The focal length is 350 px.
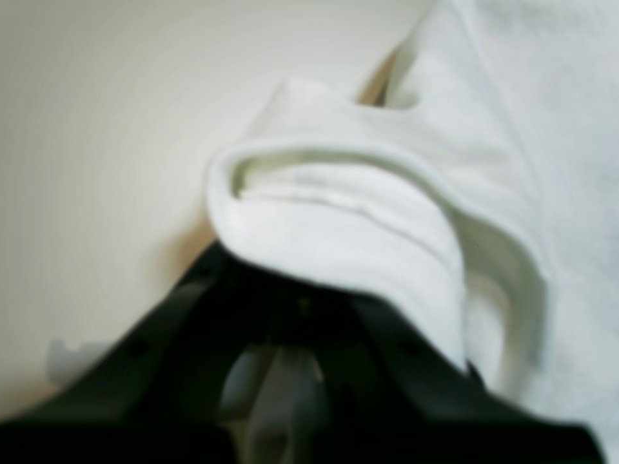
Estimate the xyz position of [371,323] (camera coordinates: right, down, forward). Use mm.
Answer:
(12, 19, 73)

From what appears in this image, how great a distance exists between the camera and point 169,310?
7.1cm

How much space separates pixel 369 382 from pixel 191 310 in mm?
38

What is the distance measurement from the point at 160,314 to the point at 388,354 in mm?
46

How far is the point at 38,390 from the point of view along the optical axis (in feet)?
0.352

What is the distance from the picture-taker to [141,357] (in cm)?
5.9

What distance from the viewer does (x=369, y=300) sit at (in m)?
0.081

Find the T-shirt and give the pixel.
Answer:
(536,194)

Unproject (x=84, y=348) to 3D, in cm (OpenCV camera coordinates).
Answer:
(-7.7, 4.0, 11.2)

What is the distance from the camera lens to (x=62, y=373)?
110 mm

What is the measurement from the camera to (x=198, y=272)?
0.285 feet

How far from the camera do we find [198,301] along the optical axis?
7.5 cm

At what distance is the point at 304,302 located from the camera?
0.101 meters
